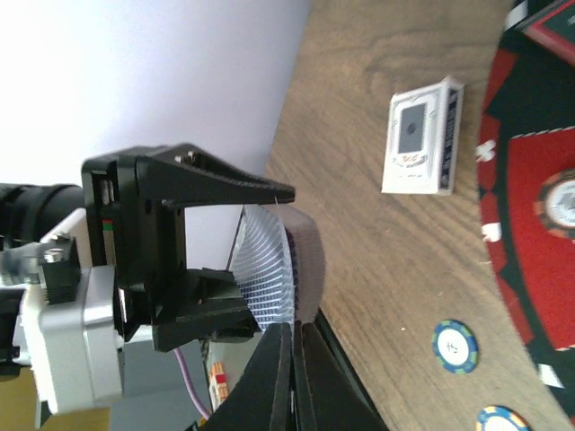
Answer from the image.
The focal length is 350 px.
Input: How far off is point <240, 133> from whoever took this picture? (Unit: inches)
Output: 26.5 in
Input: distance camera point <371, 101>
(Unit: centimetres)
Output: 38.6 cm
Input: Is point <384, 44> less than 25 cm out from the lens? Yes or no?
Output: no
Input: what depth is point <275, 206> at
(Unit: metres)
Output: 0.179 m
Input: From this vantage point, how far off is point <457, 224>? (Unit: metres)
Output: 0.278 m
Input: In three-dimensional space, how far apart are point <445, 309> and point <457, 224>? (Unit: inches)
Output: 2.7 in
